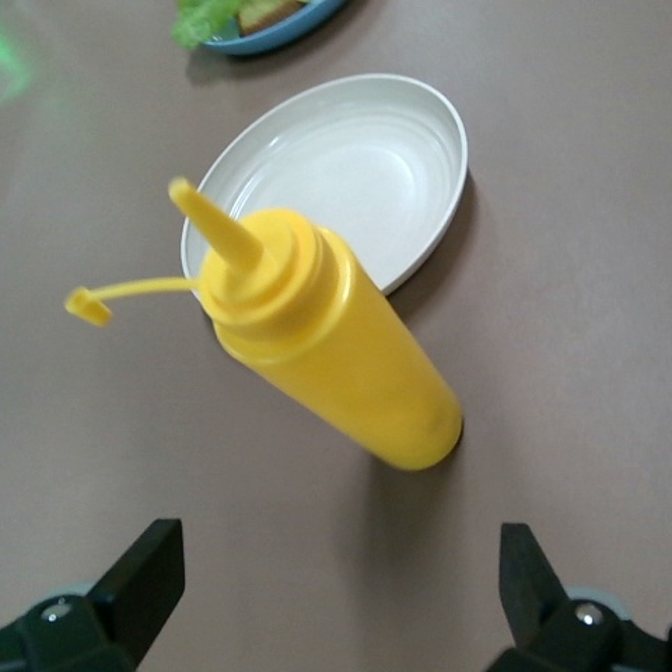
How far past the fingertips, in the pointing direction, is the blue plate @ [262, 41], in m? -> approximately 0.331 metres
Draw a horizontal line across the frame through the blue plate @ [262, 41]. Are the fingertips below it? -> yes
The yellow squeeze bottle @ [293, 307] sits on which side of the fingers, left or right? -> left
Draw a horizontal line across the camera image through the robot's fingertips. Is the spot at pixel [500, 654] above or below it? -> below
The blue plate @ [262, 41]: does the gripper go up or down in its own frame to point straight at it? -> up
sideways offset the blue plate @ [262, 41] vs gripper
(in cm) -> left by 8.9 centimetres
